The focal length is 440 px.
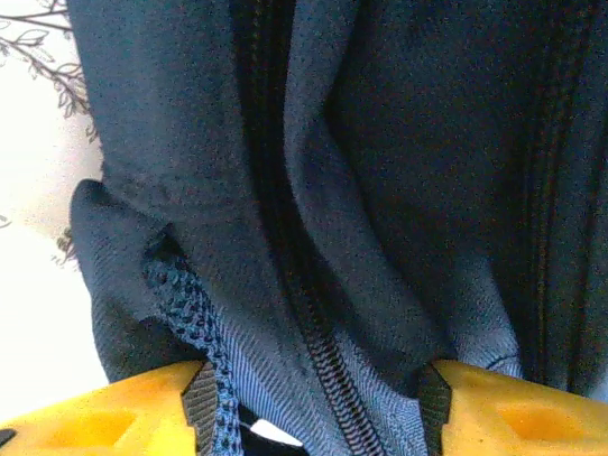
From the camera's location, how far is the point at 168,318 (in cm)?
8.6

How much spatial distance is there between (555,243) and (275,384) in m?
0.063

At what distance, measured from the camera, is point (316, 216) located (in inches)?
3.32

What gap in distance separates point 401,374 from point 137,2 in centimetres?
8.5

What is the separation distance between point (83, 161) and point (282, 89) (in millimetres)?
53

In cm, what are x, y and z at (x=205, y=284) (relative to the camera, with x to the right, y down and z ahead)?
(-1.9, 1.1, 8.7)

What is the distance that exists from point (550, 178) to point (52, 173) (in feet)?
0.348

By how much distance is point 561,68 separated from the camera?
7.6cm

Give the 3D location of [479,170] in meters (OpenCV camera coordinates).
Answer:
(0.035, -0.011, 0.086)

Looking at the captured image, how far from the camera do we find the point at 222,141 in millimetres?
80

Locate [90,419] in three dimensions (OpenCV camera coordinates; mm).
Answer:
(-34, 31, 71)

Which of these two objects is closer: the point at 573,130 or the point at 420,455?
the point at 573,130

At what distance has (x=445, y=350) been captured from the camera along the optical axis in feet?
0.293

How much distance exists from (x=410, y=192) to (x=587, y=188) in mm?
32

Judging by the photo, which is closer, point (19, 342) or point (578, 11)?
point (578, 11)

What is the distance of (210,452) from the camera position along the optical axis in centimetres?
8.7

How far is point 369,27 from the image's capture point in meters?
0.078

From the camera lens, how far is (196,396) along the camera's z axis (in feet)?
0.265

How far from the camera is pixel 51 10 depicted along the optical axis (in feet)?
0.290

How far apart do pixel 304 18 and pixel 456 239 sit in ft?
0.172
